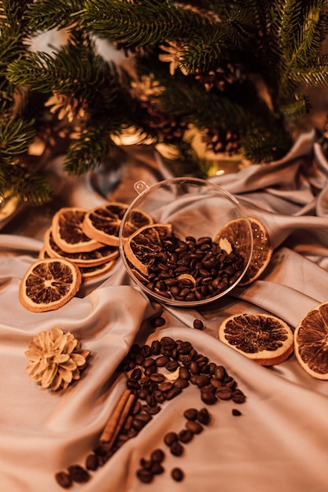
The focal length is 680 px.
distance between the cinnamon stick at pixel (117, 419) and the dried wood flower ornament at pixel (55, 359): 5.9 cm
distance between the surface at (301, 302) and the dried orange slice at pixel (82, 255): 18.3 cm
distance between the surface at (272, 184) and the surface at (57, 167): 20.4 cm
